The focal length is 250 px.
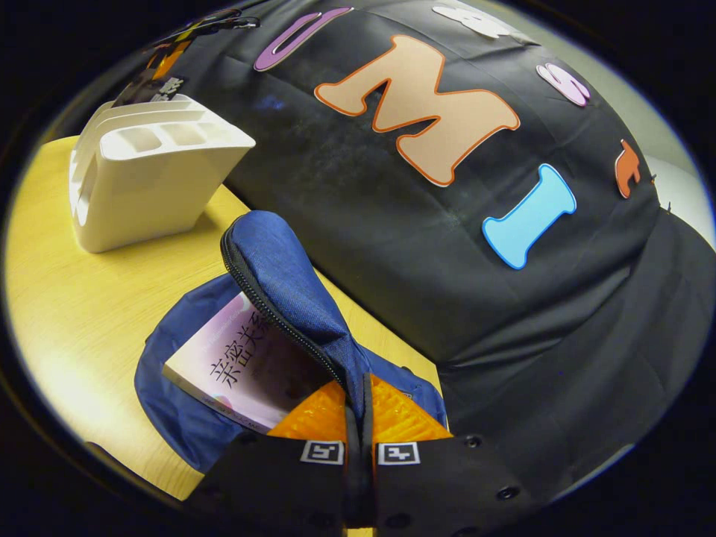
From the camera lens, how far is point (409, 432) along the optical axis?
71 mm

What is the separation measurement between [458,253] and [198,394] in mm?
497

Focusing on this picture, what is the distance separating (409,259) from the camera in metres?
0.486

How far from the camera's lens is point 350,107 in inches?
14.40

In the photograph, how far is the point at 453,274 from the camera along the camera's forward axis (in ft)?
1.599

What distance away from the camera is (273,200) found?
0.470 metres

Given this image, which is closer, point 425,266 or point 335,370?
point 335,370

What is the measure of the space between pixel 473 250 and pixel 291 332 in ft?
1.512

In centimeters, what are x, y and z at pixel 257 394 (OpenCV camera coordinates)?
(-7.1, 9.8, 13.4)

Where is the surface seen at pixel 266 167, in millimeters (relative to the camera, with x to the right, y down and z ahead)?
(-195, -245, 441)

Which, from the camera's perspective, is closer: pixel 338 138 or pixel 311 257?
pixel 338 138

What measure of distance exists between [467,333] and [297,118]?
688mm

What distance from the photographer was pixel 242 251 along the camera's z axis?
0.106 meters

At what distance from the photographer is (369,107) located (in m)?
0.363

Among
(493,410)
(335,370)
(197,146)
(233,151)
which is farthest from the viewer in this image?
(493,410)

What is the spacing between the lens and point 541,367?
521mm

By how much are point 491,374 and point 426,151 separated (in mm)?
702
